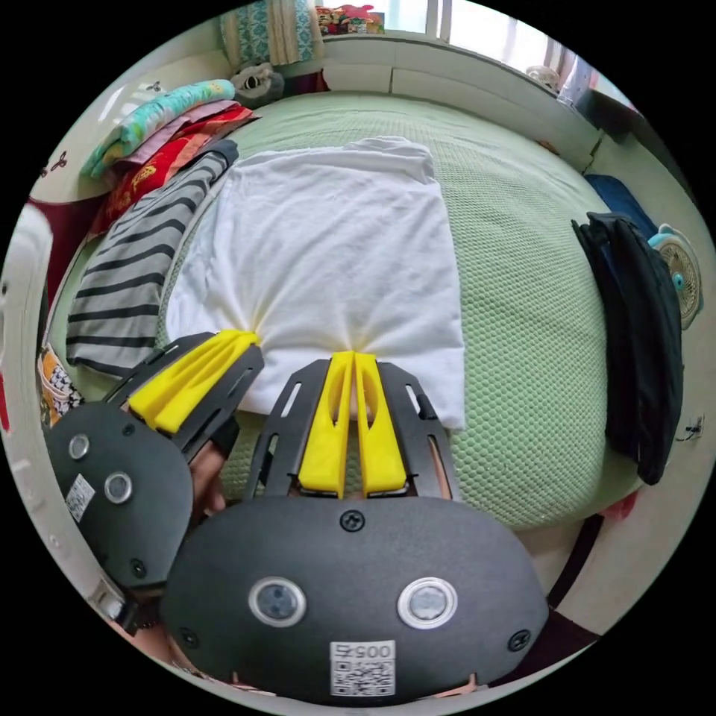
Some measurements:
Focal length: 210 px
Out of pixel (406, 182) and pixel (422, 447), closest to the camera is pixel (422, 447).
Going straight from pixel (392, 308) to pixel (488, 497) covers seventeen centimetres.
The scene depth at pixel (392, 308) is fifteen centimetres.
Looking through the camera, pixel (268, 234) is about sixteen centimetres away.
Measured point to point, pixel (425, 351) and pixel (406, 182) are twenty-two centimetres apart.
The estimated depth of pixel (345, 273) from the camera is sixteen centimetres.
